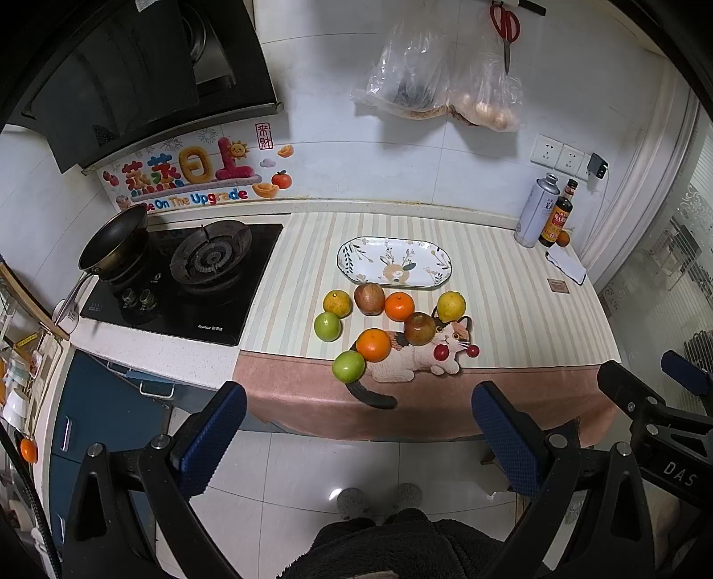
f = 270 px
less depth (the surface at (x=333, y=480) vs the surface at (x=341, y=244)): surface at (x=341, y=244)
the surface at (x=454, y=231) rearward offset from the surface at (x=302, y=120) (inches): 7.4
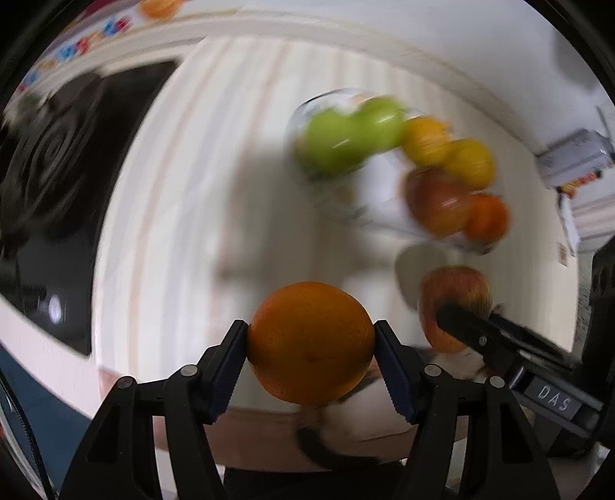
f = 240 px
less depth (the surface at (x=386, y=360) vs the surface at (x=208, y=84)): surface at (x=386, y=360)
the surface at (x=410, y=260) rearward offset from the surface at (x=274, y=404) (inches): 1.4
